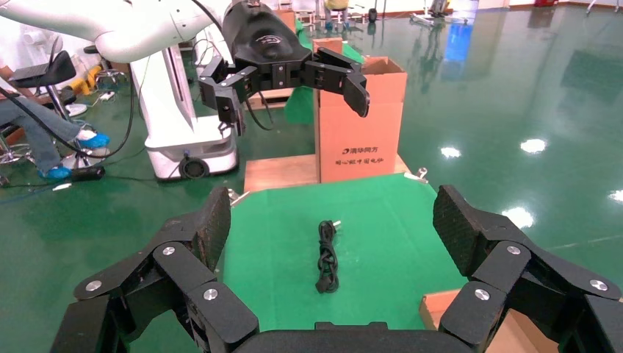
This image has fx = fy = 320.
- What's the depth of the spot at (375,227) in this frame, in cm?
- 80.7 cm
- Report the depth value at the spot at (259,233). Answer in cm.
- 79.8 cm
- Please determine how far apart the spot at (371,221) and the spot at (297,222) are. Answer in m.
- 0.190 m
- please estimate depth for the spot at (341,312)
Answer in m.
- 0.614 m
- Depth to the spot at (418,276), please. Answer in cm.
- 68.0 cm
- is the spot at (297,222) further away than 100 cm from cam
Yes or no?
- no
